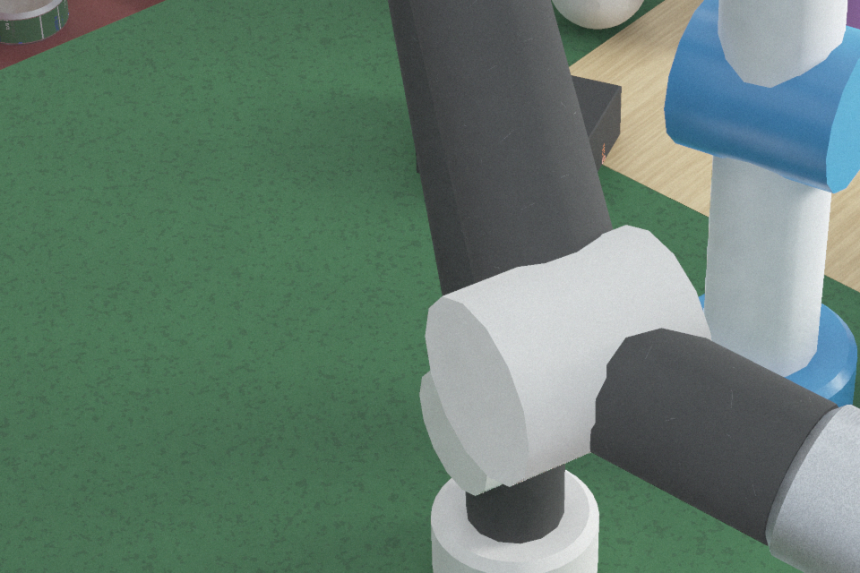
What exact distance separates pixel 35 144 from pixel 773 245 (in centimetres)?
42.6

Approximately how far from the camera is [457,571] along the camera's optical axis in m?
1.095

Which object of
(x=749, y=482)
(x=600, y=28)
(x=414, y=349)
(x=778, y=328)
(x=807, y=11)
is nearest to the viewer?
(x=749, y=482)

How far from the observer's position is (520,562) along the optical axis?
1083 mm

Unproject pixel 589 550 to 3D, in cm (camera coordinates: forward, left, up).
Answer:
(109.7, -6.5, -10.7)

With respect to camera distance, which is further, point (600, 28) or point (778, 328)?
point (600, 28)

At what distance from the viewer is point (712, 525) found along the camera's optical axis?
1.146 m

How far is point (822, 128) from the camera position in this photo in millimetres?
1057

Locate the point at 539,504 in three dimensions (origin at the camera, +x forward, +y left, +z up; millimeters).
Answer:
(1080, -44, -87)

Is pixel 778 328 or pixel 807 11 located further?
pixel 778 328

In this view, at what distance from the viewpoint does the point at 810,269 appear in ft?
3.720

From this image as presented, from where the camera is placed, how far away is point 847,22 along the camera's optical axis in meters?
1.393

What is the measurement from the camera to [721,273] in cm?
114.0

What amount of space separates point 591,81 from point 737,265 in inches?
9.37

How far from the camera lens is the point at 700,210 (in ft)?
4.305

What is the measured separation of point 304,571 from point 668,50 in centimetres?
41.7

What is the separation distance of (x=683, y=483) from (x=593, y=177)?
3.78 inches

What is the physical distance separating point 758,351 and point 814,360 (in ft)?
0.108

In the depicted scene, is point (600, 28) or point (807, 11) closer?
point (807, 11)

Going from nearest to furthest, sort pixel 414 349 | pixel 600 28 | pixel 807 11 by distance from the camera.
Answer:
1. pixel 807 11
2. pixel 414 349
3. pixel 600 28

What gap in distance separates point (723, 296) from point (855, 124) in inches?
4.15

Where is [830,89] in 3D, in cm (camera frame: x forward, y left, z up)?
(105.6, -15.7, 7.7)

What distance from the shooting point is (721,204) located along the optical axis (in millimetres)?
1120
